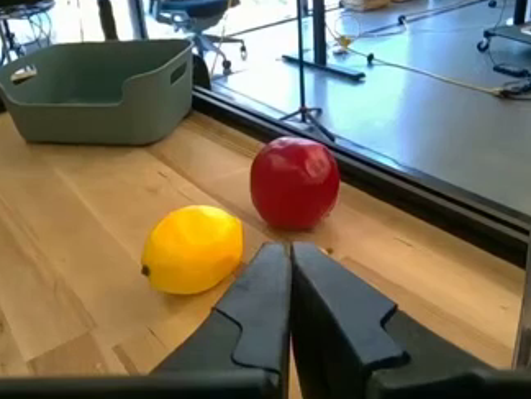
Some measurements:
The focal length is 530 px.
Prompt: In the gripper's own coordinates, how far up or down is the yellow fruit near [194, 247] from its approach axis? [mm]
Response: down by 97 millimeters

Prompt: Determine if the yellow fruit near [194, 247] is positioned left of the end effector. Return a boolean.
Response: true

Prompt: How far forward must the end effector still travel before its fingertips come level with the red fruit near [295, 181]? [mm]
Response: about 246 millimeters

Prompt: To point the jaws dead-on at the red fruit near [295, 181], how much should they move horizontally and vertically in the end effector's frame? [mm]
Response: right by 23 millimeters and down by 79 millimeters

